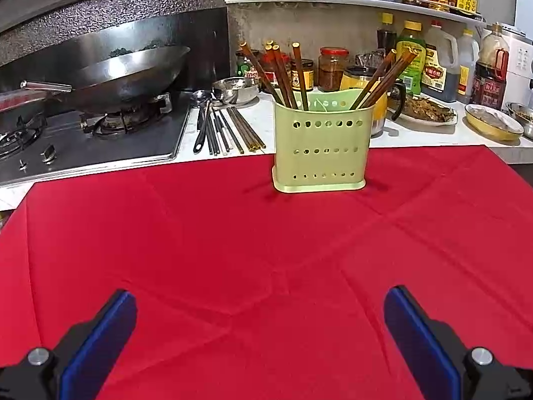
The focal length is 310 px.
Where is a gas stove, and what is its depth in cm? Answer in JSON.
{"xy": [69, 144], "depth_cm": 63.6}
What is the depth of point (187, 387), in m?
0.233
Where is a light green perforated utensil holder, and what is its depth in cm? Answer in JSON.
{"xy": [322, 144], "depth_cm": 40.6}
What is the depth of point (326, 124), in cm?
39.0
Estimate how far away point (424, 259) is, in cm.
33.4
